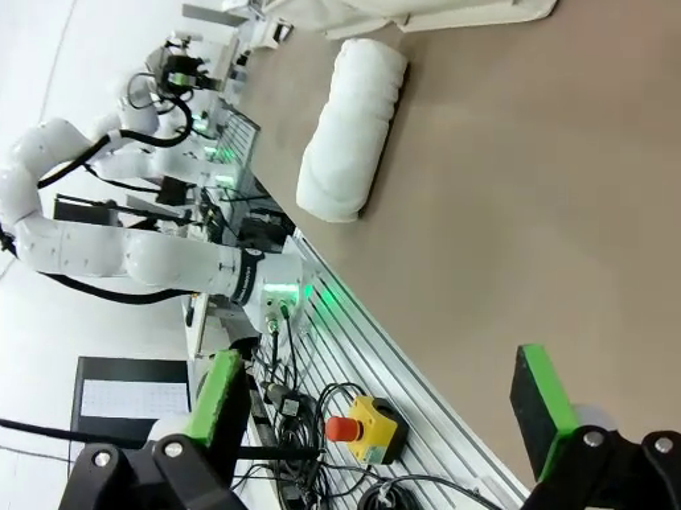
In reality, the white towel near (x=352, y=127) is 0.080 meters wide.
